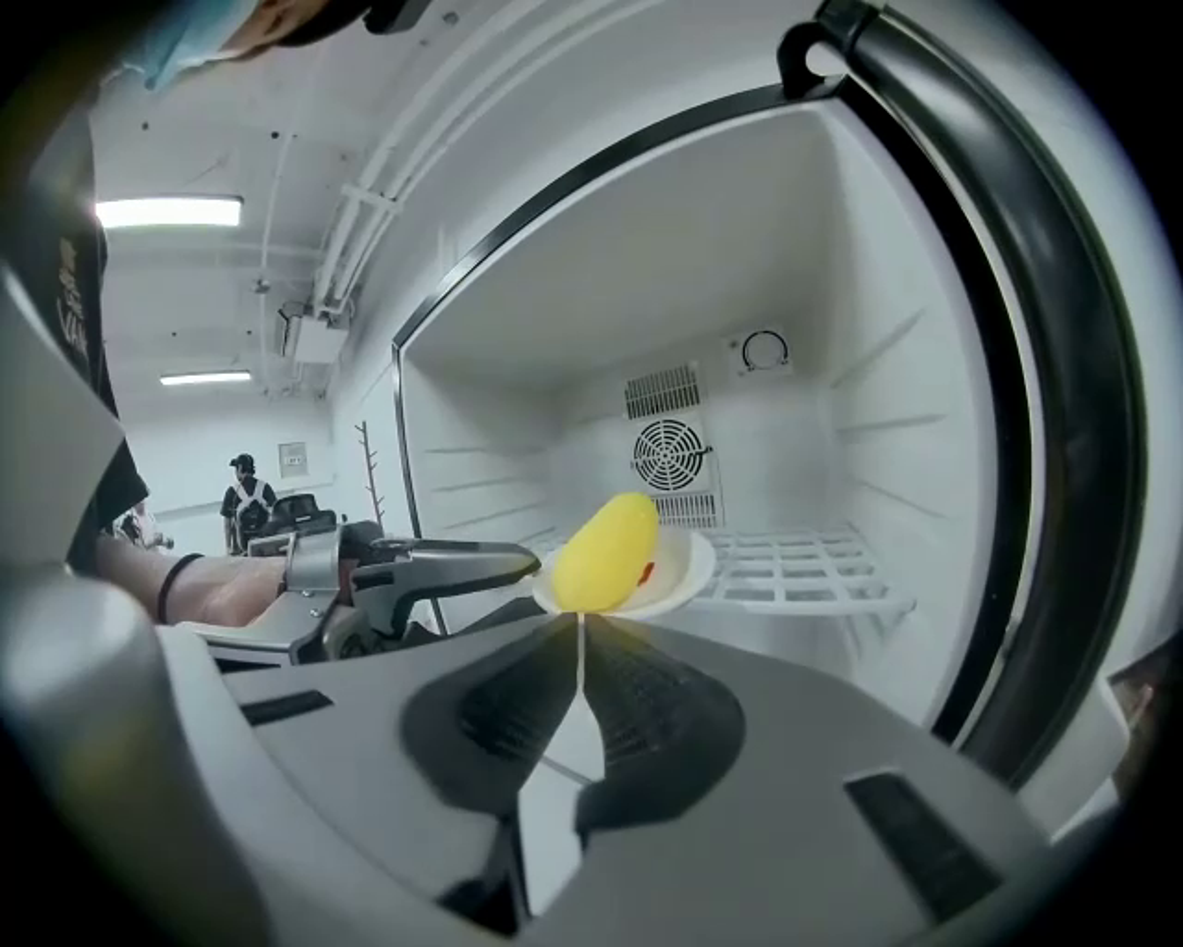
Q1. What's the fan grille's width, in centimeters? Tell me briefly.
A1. About 8.3 centimetres.

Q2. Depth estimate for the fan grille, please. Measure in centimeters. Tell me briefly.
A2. Somewhere near 30.7 centimetres.

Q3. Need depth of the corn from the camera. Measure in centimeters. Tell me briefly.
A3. Close to 14.2 centimetres.

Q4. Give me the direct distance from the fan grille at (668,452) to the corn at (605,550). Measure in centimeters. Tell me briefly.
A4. Roughly 19.7 centimetres.

